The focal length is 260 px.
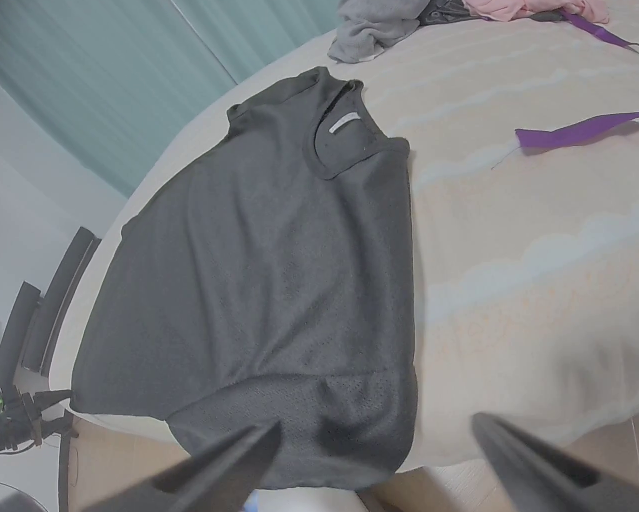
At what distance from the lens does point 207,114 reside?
1052mm

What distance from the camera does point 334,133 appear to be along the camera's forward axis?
0.236 m

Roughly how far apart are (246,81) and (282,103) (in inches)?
38.26

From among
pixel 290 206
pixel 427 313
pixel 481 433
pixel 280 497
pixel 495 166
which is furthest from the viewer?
pixel 280 497

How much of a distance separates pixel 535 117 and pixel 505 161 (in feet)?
0.179

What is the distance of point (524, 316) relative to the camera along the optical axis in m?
0.078

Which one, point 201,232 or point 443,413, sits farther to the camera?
point 201,232

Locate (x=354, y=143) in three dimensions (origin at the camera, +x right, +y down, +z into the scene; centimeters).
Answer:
(2.6, -9.4, 20.8)

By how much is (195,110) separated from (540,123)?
2.076 metres

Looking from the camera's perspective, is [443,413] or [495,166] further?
[495,166]

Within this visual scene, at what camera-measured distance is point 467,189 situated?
0.123 m

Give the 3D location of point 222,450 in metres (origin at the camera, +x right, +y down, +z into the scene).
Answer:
(-0.035, 0.062, 0.070)

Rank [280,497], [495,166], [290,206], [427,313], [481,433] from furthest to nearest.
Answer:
[280,497] > [290,206] > [495,166] > [427,313] > [481,433]

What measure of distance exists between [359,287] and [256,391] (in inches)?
2.89

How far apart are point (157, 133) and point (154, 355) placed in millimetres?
2218

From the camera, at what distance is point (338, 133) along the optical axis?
23.4 centimetres

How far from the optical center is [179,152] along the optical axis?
80.6cm

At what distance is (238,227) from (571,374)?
242 mm

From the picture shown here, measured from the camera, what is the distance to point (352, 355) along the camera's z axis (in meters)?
0.105

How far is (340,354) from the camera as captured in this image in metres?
0.108

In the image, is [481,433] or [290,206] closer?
[481,433]

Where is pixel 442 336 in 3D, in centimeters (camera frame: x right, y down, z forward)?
(4.9, 3.2, 9.2)

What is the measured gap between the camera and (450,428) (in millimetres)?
81
